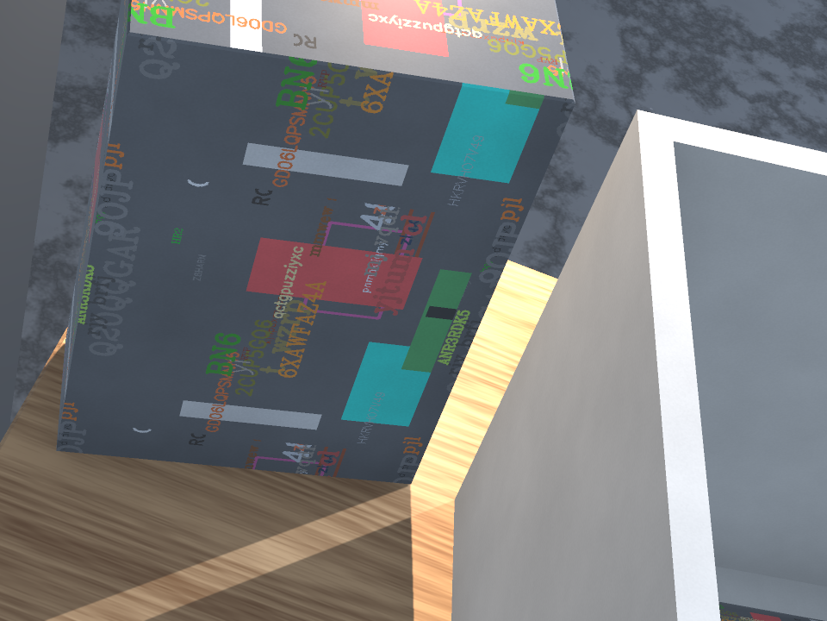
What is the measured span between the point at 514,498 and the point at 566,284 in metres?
0.079

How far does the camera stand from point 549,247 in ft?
6.900

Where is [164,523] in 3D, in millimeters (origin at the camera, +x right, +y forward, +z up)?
(-97, 665, -83)

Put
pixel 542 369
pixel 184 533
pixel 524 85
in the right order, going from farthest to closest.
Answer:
pixel 184 533, pixel 542 369, pixel 524 85

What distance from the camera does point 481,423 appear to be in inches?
29.13

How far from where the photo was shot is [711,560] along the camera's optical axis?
17.18 inches

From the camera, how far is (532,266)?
2073mm

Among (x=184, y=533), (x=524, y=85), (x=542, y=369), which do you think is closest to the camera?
(x=524, y=85)

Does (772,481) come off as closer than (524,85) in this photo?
No

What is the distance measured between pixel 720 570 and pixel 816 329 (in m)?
0.150

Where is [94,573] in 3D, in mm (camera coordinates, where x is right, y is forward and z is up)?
(-120, 643, -99)

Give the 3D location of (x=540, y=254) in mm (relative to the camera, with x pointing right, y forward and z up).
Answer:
(155, 2091, 69)

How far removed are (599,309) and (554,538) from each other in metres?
0.075

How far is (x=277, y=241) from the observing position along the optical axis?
593 mm

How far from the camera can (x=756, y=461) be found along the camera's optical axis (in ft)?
2.178

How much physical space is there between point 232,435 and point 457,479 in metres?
0.102

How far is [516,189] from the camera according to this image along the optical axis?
582mm

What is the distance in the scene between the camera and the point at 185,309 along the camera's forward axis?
2.022 ft

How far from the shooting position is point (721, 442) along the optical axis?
2.153 ft

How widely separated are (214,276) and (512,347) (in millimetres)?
207

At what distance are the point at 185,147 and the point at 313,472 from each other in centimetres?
18.6

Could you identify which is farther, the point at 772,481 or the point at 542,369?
the point at 772,481
